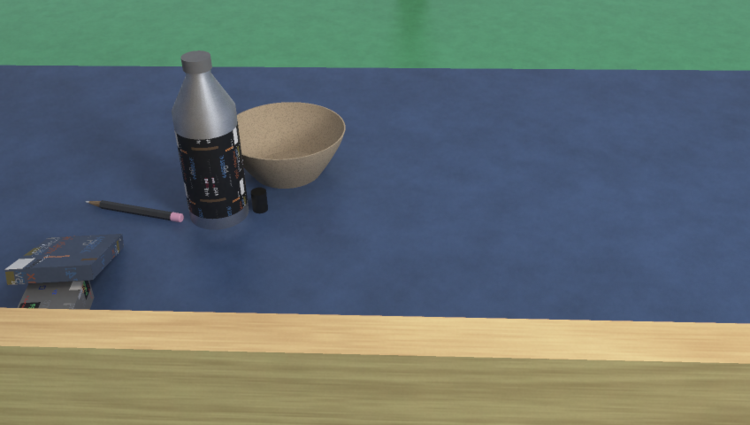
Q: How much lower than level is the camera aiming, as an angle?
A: 34 degrees
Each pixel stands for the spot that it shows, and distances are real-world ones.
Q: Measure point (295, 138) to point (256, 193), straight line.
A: 14.8 centimetres
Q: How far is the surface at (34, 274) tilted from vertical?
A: 21 degrees
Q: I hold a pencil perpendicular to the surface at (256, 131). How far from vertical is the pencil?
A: 61 degrees
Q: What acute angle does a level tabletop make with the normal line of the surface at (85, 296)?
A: 0 degrees
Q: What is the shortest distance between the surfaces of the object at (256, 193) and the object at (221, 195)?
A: 0.5 centimetres
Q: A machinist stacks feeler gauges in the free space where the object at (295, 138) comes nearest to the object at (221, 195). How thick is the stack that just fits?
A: 0.9 centimetres
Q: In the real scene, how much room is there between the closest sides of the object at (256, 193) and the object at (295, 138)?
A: 2.0 centimetres
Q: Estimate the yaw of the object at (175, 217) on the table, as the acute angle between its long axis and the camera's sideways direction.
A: 17 degrees
